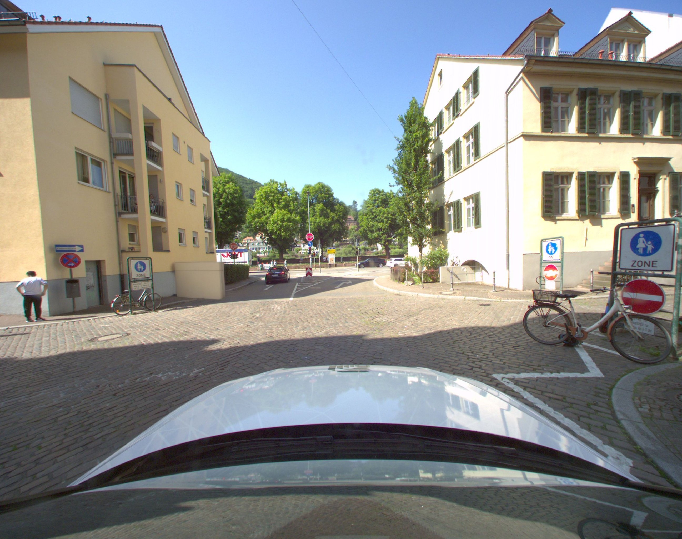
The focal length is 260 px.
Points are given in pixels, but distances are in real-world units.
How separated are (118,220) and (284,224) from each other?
31491 mm

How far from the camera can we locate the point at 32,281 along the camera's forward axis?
8494 millimetres

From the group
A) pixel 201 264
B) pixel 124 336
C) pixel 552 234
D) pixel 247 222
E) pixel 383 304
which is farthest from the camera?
pixel 247 222

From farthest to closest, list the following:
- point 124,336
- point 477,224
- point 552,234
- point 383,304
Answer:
point 477,224, point 552,234, point 383,304, point 124,336

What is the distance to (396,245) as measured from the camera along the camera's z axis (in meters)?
50.9

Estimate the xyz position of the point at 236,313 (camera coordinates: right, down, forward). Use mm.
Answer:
(-3554, 1464, 8267)

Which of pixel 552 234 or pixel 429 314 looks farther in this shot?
pixel 552 234

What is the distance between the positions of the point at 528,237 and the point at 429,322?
7584 millimetres

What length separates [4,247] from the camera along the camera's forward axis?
9056 mm

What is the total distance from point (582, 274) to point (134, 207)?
2247cm

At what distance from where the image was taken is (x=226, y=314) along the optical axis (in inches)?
328

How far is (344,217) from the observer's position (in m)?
49.0

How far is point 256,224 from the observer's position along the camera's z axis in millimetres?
44017

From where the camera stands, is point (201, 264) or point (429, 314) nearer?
point (429, 314)

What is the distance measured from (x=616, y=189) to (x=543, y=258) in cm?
559

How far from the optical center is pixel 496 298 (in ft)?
31.2

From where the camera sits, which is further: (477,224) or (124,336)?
(477,224)

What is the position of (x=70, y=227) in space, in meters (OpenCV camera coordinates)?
(-10.81, -1.57, 10.02)

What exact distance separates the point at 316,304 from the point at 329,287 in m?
6.42

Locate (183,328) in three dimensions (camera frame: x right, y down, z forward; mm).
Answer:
(-4212, 1553, 6617)

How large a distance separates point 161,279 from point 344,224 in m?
38.2

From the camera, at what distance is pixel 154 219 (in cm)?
1336

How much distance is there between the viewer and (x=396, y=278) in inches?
668
